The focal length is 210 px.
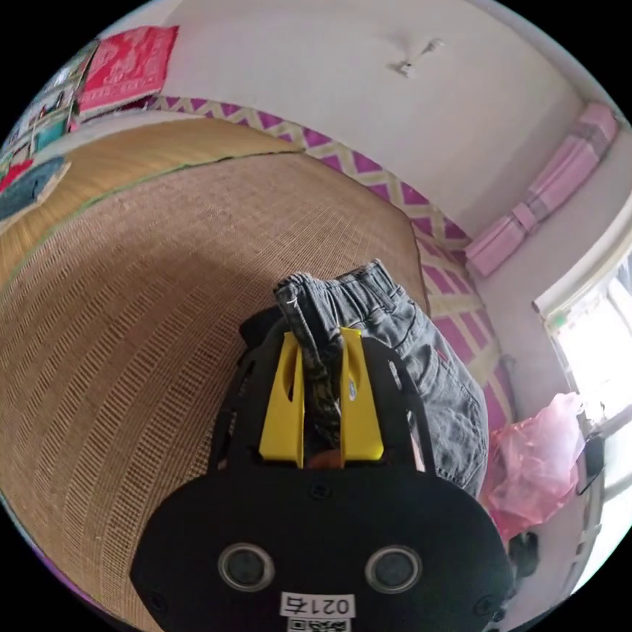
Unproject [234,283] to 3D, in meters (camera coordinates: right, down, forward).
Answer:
(-0.142, -0.058, 0.348)

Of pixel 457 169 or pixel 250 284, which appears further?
pixel 457 169

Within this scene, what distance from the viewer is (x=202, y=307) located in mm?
296

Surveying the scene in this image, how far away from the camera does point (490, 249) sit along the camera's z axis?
900mm

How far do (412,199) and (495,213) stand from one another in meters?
0.577

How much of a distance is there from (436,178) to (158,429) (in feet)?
5.148

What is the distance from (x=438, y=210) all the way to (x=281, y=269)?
1.258 metres

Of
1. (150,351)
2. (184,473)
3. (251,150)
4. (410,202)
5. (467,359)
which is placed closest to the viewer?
(184,473)

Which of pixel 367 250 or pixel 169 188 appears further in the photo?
pixel 367 250

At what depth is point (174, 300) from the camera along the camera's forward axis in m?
0.279

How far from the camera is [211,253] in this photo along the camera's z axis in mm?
365

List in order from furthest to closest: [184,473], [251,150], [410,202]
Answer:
[410,202]
[251,150]
[184,473]

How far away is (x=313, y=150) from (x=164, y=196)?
1.119 m

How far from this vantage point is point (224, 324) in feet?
0.971

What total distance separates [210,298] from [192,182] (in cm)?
43.4

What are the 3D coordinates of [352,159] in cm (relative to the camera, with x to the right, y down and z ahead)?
(21.3, -99.0, 110.9)

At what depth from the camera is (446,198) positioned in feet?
3.457

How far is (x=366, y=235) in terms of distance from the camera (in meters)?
0.706

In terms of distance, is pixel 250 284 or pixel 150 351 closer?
pixel 150 351

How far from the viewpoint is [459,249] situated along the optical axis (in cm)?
121.5

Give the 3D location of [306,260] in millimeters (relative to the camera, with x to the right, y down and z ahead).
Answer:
(-22, -127, 471)

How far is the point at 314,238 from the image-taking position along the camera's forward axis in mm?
542

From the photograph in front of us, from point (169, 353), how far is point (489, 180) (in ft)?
5.416
